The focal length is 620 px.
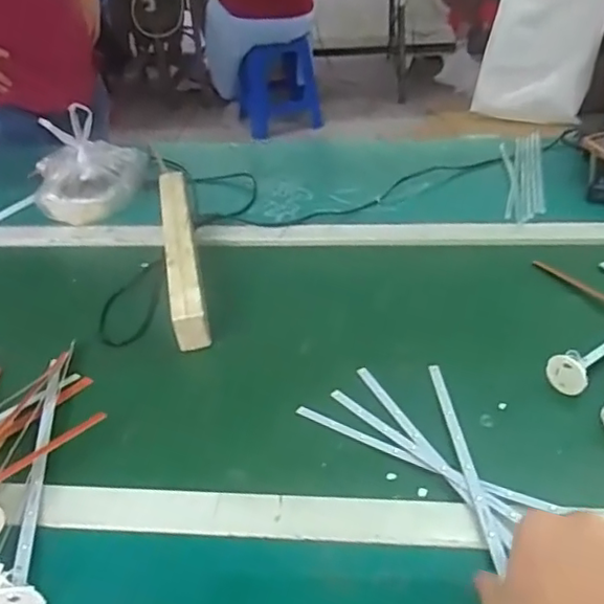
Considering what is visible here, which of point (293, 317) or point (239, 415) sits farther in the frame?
point (293, 317)

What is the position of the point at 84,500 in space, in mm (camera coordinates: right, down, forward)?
(-183, 167, 516)

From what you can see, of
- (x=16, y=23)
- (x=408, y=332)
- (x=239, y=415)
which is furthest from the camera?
(x=16, y=23)

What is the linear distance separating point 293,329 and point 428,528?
281 millimetres

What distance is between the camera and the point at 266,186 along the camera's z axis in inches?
38.52

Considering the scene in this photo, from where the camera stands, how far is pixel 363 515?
0.48 meters

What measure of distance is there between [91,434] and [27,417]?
6.8cm

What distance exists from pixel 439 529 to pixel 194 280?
371 mm

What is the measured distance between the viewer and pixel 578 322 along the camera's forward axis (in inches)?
26.00

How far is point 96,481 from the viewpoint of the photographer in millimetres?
538

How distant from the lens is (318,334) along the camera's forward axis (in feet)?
2.21

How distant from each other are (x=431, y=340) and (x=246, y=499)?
0.27 meters

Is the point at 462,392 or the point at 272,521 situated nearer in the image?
the point at 272,521

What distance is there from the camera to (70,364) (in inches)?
25.92

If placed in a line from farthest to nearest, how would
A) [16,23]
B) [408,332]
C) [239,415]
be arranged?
[16,23] → [408,332] → [239,415]

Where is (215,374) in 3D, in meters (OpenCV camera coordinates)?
(-0.091, 0.076, 0.646)

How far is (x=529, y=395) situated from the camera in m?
0.59

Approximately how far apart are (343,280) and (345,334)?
0.285ft

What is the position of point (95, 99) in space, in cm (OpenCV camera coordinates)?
(-52.0, -50.9, 156.5)

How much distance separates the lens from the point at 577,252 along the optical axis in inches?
30.36

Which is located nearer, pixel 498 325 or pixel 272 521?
pixel 272 521

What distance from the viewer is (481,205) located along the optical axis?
0.87 m

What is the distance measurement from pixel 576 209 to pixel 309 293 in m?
0.41
